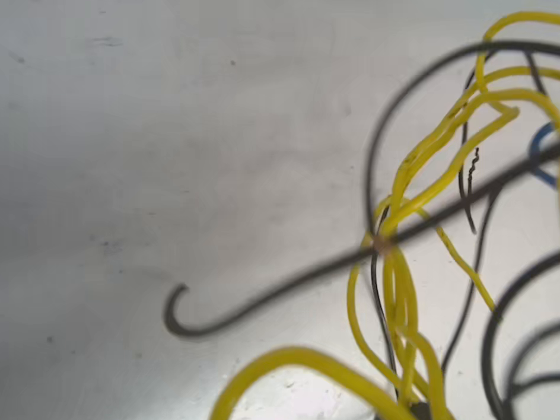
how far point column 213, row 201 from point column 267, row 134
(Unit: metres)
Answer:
Approximately 0.036 metres.
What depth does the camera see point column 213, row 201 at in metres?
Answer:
Approximately 0.172 metres.
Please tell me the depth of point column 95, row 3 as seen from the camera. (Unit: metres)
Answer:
Approximately 0.161 metres.
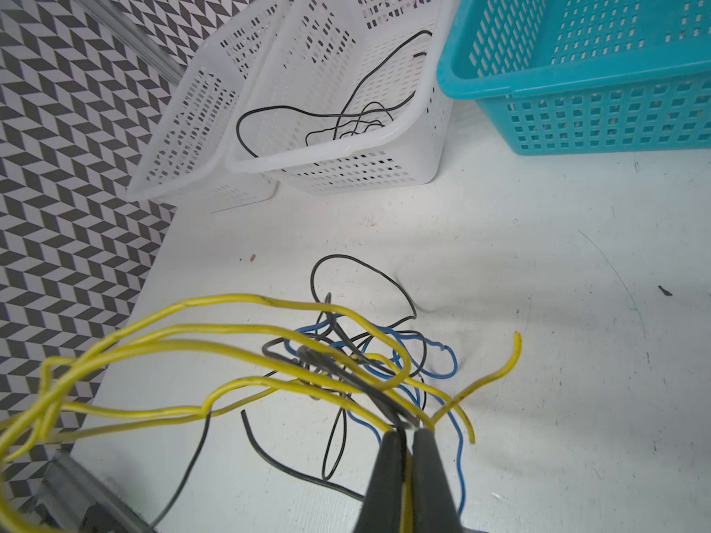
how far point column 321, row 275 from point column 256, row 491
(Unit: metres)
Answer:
Approximately 0.229 metres.
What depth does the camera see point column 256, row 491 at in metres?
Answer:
Approximately 0.322 metres.
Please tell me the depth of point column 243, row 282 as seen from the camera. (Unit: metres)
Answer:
Approximately 0.494 metres.
